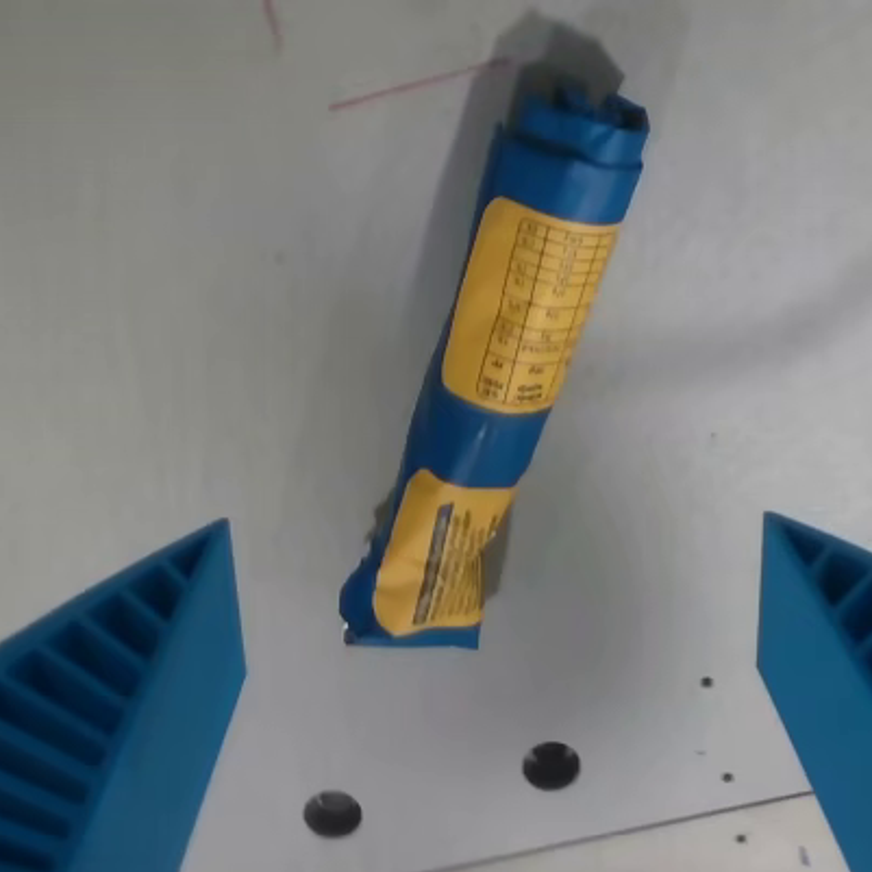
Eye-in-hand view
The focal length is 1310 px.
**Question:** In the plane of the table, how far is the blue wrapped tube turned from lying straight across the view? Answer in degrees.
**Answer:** 75

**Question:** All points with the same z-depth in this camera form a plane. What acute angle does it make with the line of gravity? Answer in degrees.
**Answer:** 68

